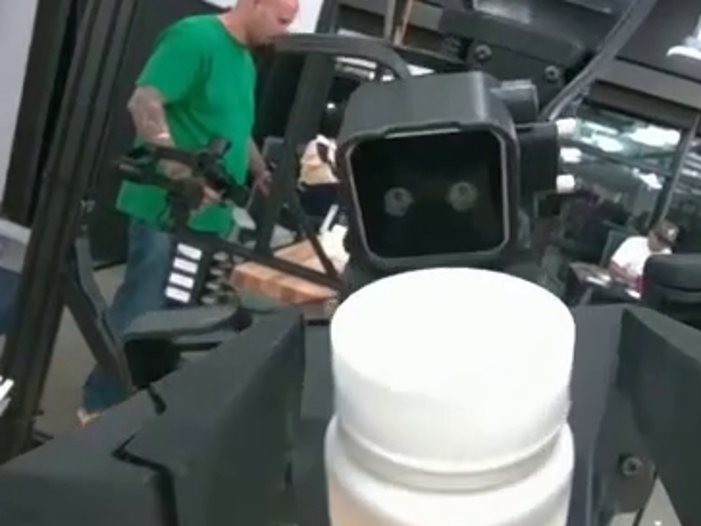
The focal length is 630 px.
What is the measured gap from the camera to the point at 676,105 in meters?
4.059

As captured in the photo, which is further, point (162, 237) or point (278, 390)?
point (162, 237)

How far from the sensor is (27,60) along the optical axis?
3.870 meters

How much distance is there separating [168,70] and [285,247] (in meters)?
0.613

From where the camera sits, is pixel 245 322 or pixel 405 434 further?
pixel 245 322

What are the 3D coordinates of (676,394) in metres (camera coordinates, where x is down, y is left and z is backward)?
(0.018, -0.046, -0.083)

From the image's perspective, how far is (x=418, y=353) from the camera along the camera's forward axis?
86 millimetres

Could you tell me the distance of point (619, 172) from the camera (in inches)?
167.14

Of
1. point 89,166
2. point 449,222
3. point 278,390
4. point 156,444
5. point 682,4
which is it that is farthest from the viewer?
point 682,4

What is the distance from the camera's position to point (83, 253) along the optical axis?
2.050ft

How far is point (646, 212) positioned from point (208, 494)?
4675 millimetres

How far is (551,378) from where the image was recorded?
82 mm

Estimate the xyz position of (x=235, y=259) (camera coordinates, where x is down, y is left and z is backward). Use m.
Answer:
(-0.013, 0.301, -1.722)

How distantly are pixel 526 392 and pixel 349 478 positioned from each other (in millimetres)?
29

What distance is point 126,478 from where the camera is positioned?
5.9 cm

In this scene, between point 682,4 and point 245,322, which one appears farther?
point 682,4

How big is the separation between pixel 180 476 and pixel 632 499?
0.135m

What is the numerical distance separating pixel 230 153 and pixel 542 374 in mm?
1972

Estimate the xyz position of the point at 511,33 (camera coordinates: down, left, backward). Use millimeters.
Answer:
(-81, -57, -211)

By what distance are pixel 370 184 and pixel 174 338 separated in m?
0.069

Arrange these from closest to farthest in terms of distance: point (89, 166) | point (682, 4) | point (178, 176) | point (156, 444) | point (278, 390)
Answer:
point (156, 444) → point (278, 390) → point (89, 166) → point (178, 176) → point (682, 4)

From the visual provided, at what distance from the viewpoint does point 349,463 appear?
0.301 ft

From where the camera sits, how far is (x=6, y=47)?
3959 mm
